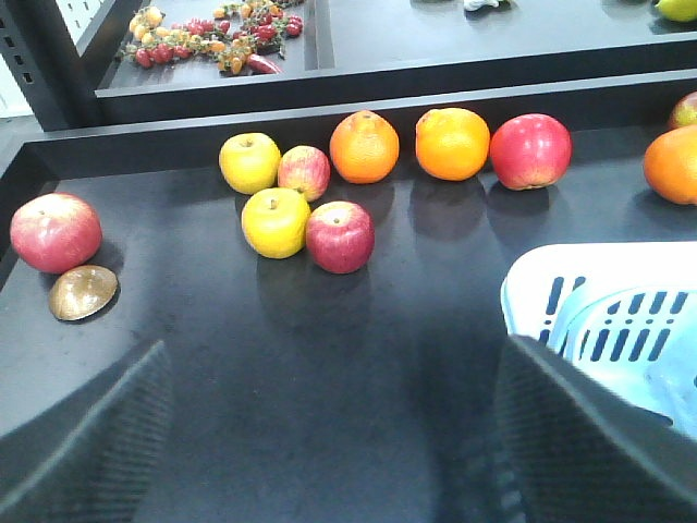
- What is the depth value of the spot at 98,83? I need it in centimeters. Just the number.
= 97.4
- Tell me the distance between the camera and the spot at 305,46. I need it in centimeters. Just the number.
= 104.4
- How far away from the viewer does the spot at 259,404 sit? I need it in centimeters. Just the number.
= 50.2
- Distance of the spot at 77,246 relative to the spot at 259,404? I need it in centimeters. Just the number.
= 28.6
- What distance separates the spot at 77,246 from the camera? I need it in centimeters. Just the number.
= 61.3
